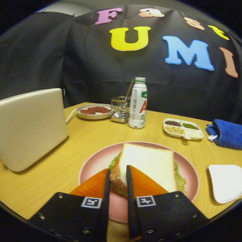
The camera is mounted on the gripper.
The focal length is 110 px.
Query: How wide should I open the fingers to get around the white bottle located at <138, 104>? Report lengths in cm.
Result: Somewhere near 5.8 centimetres.
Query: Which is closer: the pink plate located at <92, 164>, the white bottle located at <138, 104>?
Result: The pink plate is nearer the lens.
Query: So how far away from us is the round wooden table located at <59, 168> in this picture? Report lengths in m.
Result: 0.194 metres from the camera.
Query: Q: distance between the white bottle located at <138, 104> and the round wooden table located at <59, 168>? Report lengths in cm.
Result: Around 31.9 centimetres.
